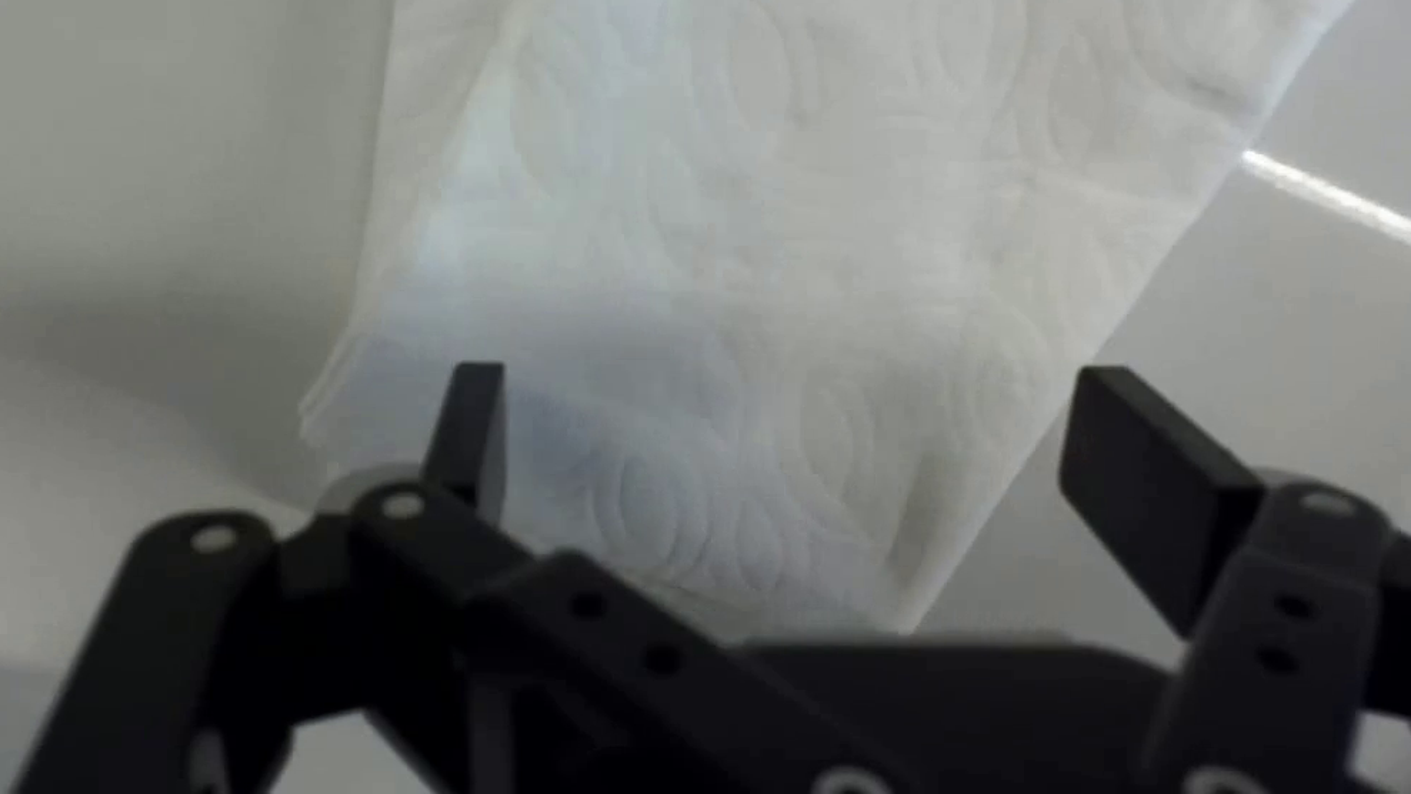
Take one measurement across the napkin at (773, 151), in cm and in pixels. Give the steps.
Actual size ~ 15.6 cm
Opposite edges: (387, 76), (1181, 232)
Size in pixels = sqrt((1181 - 387)**2 + (232 - 76)**2) = 809 px
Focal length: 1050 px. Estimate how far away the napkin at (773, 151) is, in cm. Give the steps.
Depth = focal length * actual size / size in pixels = 1050 * 15.6 / 809 = 20.2 cm
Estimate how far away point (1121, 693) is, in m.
0.089
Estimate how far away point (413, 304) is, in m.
0.201
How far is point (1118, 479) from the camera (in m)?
0.144
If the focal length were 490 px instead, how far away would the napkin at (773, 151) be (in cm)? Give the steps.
Depth = focal length * actual size / size in pixels = 490 * 15.6 / 809 = 9.4 cm
